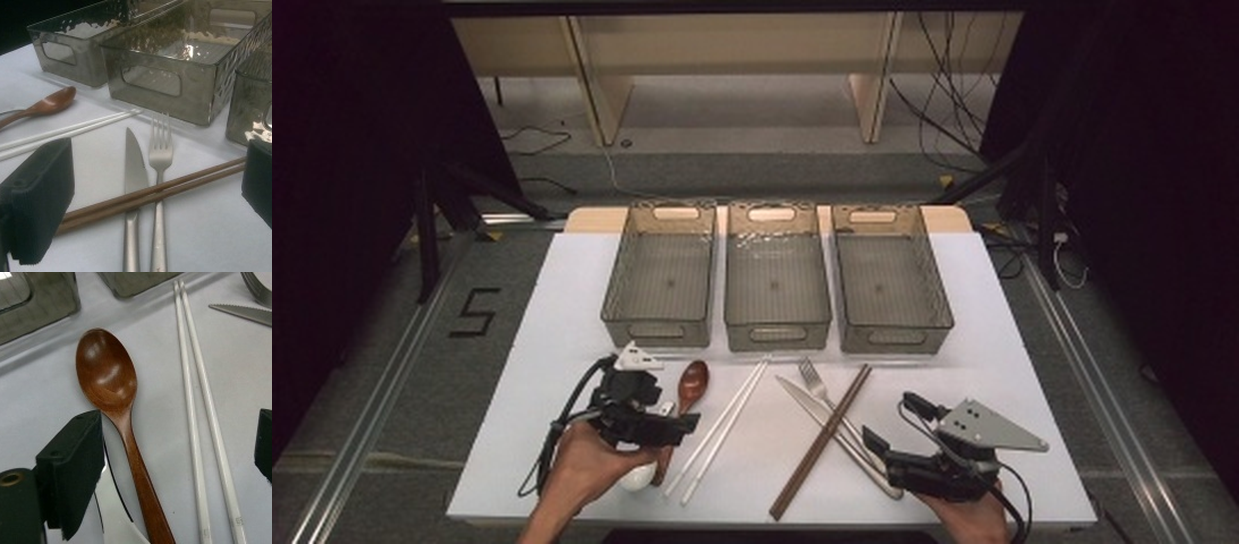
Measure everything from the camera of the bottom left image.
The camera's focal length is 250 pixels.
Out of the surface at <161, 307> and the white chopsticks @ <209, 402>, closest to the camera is the white chopsticks @ <209, 402>.
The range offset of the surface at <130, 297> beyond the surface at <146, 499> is 6.2 centimeters.
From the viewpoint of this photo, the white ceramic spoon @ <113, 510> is 16.2 centimeters away.
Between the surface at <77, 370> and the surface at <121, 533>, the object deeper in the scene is the surface at <77, 370>.
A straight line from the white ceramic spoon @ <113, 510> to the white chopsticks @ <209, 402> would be 10.5 centimeters long.
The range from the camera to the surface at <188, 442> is 18.1 centimeters.
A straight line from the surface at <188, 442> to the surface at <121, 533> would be 7.6 centimeters long.
